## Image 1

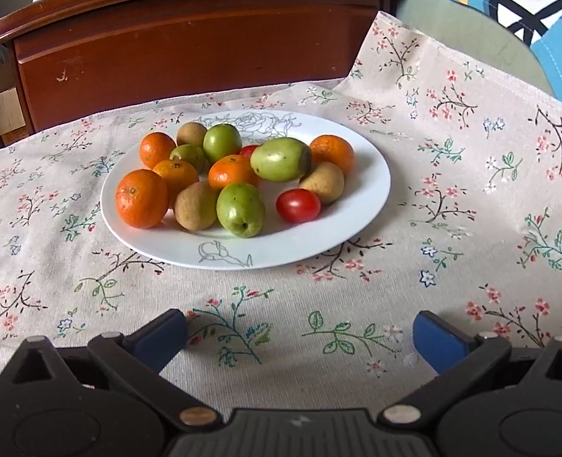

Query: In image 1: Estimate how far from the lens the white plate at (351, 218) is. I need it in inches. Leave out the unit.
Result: 7.8
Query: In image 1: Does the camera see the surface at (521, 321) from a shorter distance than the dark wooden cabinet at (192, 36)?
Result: Yes
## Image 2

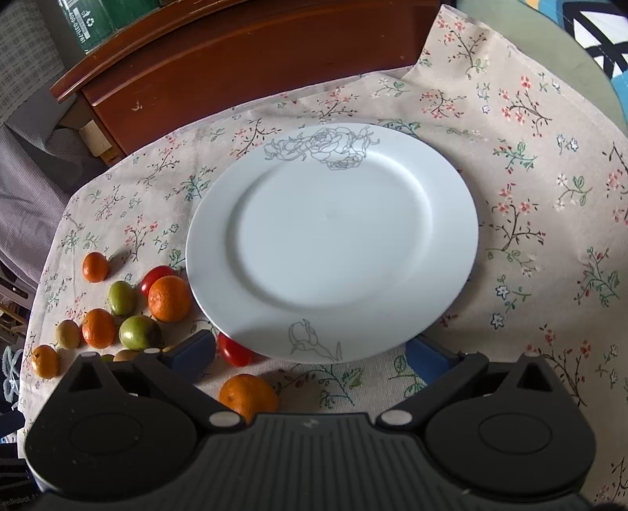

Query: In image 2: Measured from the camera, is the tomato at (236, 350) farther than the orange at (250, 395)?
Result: Yes
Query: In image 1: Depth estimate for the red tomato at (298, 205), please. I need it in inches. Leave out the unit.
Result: 7.8
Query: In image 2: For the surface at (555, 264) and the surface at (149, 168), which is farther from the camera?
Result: surface at (149, 168)
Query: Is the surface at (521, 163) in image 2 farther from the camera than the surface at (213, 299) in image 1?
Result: Yes
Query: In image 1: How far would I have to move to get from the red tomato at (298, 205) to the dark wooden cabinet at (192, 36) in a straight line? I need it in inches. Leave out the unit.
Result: 10.0
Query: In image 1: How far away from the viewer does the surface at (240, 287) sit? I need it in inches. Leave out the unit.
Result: 6.8
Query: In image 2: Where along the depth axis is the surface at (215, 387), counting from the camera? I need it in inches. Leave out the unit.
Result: 6.3
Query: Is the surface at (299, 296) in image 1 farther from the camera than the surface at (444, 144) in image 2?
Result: No
